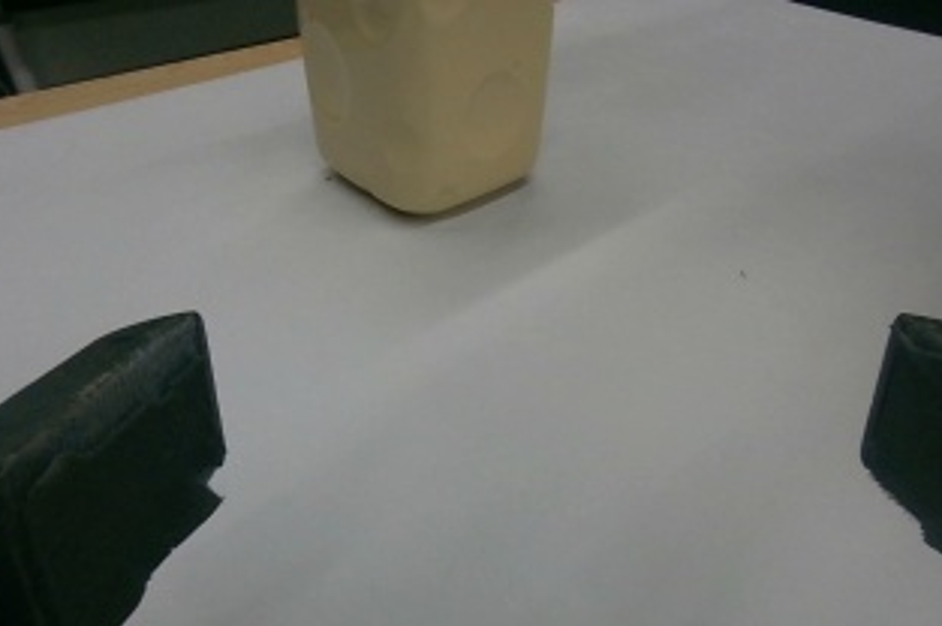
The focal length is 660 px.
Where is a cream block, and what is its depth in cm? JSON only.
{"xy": [428, 67], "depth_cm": 22.9}
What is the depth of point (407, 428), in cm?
19.4
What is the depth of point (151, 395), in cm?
6.8
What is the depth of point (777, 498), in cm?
18.3
